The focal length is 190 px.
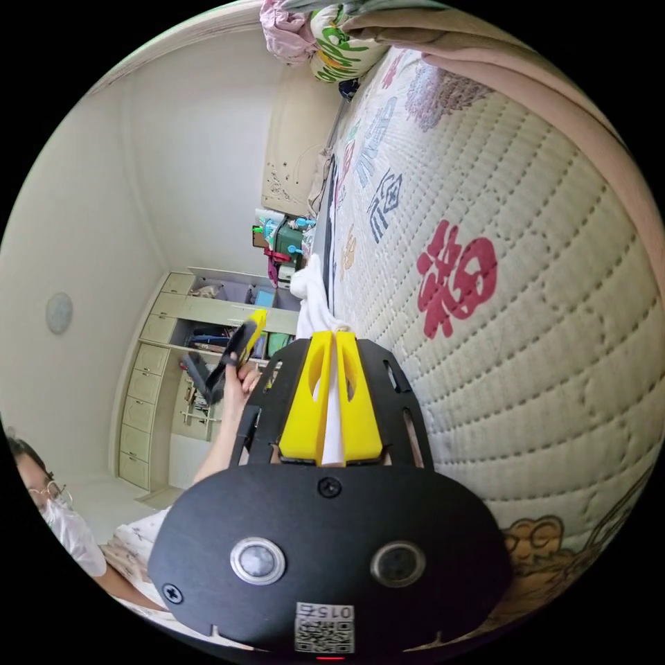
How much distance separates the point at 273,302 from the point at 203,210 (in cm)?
224.6

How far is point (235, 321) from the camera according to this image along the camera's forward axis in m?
3.38

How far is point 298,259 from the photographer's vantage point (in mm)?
2676

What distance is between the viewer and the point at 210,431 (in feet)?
10.30

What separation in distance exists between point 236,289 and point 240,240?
4.090 feet

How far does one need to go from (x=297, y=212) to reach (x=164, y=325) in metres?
3.17

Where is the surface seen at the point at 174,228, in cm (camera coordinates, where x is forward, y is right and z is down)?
(252.1, -278.9, -197.9)

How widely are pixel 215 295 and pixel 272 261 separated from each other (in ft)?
5.72

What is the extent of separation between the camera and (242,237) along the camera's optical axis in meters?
2.88

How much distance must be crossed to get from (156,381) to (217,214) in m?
3.03

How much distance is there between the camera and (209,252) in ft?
10.18

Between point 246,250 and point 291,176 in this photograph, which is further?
point 246,250

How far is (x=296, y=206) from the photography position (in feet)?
7.62

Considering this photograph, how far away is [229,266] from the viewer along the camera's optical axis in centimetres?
343.6

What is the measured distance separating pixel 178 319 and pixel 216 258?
140.2 centimetres

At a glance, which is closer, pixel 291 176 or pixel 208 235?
pixel 291 176

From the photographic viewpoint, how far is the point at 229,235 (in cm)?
282.8

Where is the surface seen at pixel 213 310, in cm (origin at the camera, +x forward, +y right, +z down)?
(336.9, -223.5, -53.1)

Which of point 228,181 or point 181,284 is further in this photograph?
point 181,284

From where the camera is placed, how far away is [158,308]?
3039 mm

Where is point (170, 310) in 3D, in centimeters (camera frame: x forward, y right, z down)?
(310.8, -314.0, -54.5)
